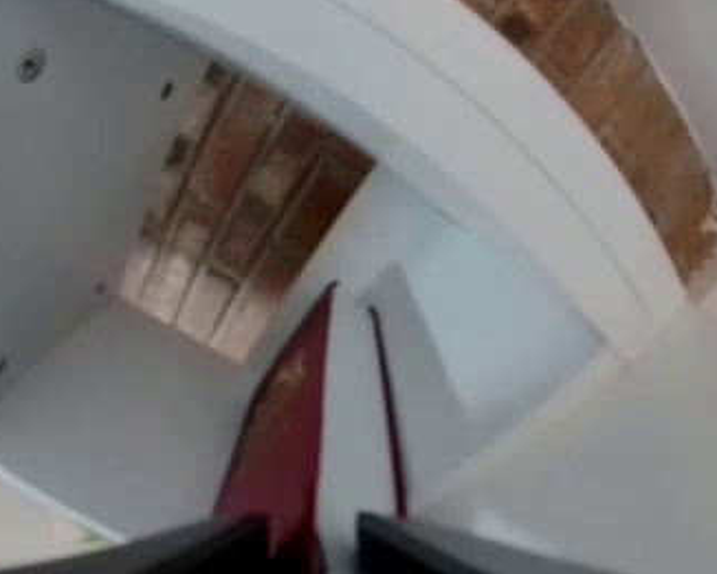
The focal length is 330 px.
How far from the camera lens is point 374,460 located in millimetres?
122

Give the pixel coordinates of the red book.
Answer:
(287, 399)

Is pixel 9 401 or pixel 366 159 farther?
pixel 366 159

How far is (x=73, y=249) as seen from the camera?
17.5 cm

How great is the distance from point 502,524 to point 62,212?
25.8 cm

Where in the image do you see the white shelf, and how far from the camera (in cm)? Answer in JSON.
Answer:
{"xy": [40, 399], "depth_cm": 15.3}

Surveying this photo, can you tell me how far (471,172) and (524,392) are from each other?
80mm

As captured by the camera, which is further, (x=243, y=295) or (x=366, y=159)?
(x=243, y=295)

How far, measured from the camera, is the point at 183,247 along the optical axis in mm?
359

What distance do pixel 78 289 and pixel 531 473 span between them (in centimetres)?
29.8

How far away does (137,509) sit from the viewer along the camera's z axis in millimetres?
146

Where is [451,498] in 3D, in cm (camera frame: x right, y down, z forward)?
(3.9, 8.0, 11.1)

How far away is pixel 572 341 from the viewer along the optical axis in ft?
0.35

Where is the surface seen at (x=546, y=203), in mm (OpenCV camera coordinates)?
(43, -20, 74)

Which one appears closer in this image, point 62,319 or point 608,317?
point 608,317

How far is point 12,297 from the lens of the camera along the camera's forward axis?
12.6 cm

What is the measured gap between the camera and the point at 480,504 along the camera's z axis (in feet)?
0.34

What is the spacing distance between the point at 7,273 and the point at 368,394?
196 mm

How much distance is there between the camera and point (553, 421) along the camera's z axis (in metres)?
0.10
